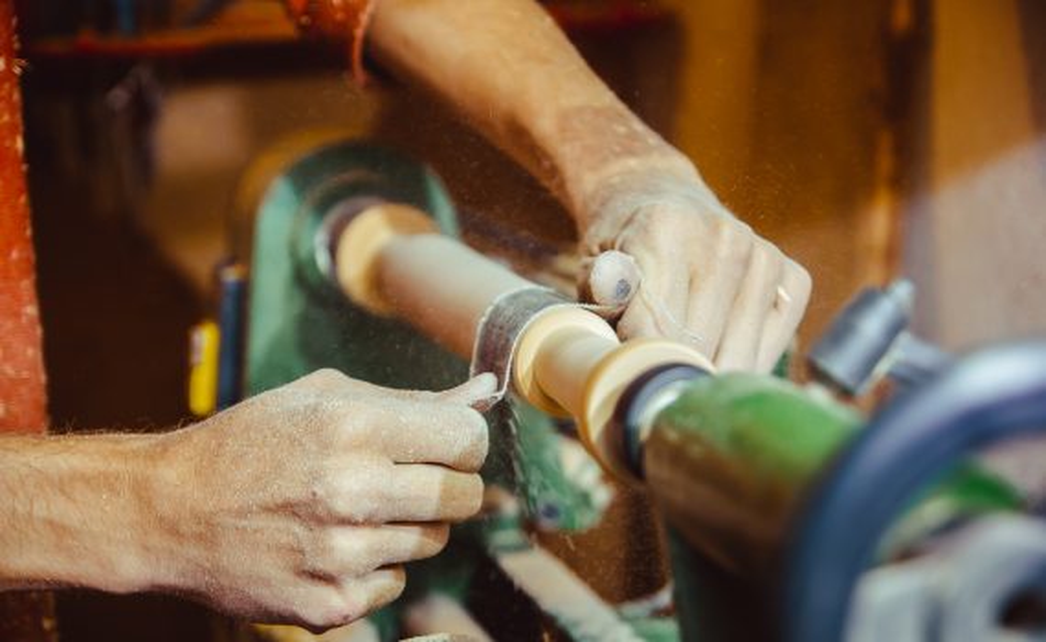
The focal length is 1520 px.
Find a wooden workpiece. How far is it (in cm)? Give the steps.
Pixel: (461, 303)
Edges: (344, 233), (711, 369)
Apparent span = sqrt((711 - 344)^2 + (369 - 233)^2) = 391 px
Real span: about 22.0 cm
Depth = focal length * real span / apparent span = 1520 * 22.0 / 391 = 85.5 cm
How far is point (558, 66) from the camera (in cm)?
97.5
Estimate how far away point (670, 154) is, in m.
0.891
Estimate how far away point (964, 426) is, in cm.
48.4
